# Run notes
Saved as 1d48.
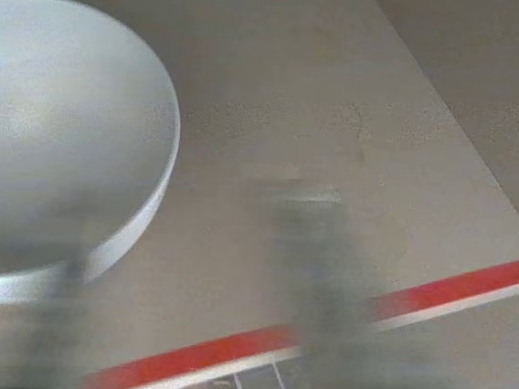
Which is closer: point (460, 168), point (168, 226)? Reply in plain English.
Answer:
The closer one is point (168, 226).
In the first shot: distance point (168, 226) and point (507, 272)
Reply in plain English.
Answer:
About 13.7cm, straight-line.
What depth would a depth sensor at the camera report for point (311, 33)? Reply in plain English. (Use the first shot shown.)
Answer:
I'd estimate 31.7cm.
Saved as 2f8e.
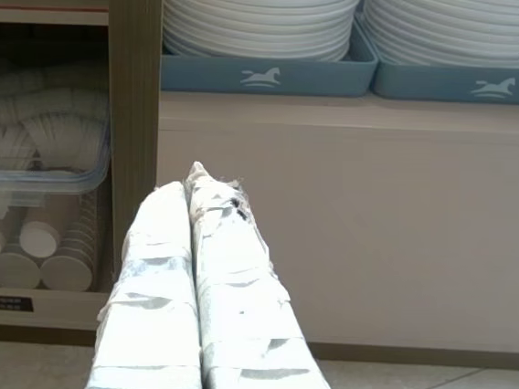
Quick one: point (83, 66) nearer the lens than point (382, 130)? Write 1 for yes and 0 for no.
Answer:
0
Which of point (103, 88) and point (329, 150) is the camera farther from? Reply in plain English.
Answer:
Point (103, 88) is the farther one.
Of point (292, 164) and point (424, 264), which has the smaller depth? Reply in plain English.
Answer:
Point (292, 164) is closest.
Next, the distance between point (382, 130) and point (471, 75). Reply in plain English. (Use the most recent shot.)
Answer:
It comes to 12.8cm.
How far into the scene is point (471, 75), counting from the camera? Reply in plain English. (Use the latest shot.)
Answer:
That's 74.3cm.
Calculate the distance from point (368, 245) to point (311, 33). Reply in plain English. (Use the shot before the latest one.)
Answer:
Roughly 12.2cm.
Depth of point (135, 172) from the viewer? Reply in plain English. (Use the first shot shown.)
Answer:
About 19.0cm from the camera.
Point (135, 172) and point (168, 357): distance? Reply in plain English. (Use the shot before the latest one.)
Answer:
roughly 7.1cm
